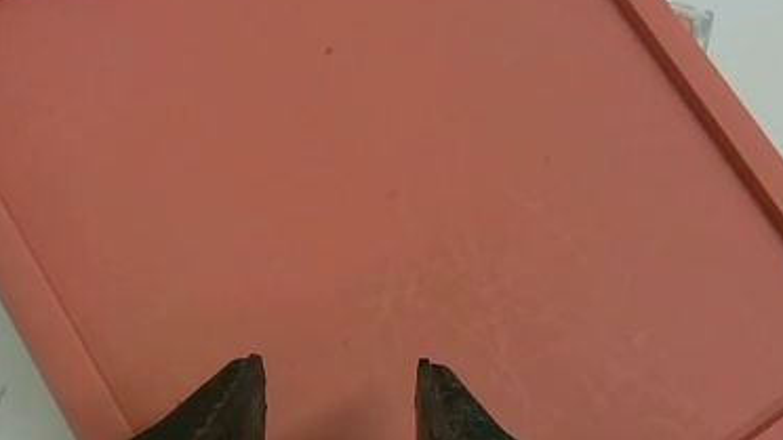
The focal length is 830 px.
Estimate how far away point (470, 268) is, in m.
0.201
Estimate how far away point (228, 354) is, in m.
0.192
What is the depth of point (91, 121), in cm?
20.2
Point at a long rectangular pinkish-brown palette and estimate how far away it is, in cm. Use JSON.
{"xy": [360, 110], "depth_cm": 20.8}
